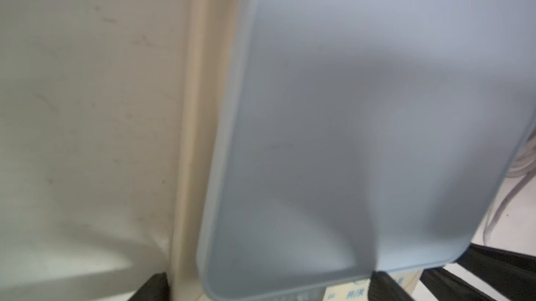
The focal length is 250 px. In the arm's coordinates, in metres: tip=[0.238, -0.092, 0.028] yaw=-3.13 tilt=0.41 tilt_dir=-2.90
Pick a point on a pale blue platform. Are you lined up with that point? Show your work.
Pale blue platform: at (400, 101)
Spot straight below the gripper: (272, 285)
Gap right in the image ≈ 0.036 m
Gap up in the image ≈ 0.066 m
Image right, in the arm's axes = (cos(yaw), sin(yaw)) = (cos(-3.13), sin(-3.13)) = (-1.000, -0.012)
Image up, in the arm's axes = (-sin(yaw), cos(yaw)) = (0.012, -1.000)
Move = gap right · image right + gap up · image up = 0.036 · (-1.000, -0.012) + 0.066 · (0.012, -1.000) = (-0.035, -0.066) m
Target = tip + move = (0.238, -0.092) + (-0.035, -0.066) = (0.203, -0.158) m
Distance to move = √((-0.035)² + (-0.066)²) = 0.075 m
Lined up (within 0.02 m)? 0.075 ≥ 0.02, so no
